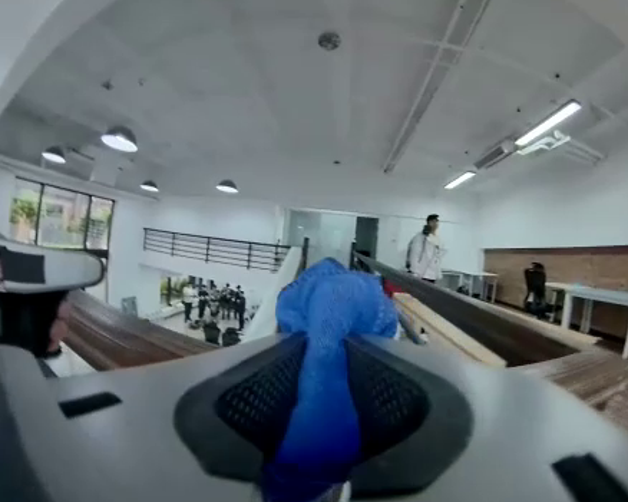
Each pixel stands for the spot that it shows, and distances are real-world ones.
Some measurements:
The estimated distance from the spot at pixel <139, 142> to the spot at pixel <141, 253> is 4.34 metres.
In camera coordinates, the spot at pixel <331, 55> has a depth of 2.25 metres.
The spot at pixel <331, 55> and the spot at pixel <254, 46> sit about 1.08 metres from each other.
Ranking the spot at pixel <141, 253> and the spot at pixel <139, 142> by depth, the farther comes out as the spot at pixel <141, 253>.
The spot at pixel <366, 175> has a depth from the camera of 6.07 metres.
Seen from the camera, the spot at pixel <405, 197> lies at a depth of 5.97 metres.
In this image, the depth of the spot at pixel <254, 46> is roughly 2.17 metres.
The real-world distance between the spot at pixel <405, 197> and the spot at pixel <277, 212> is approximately 3.96 metres.
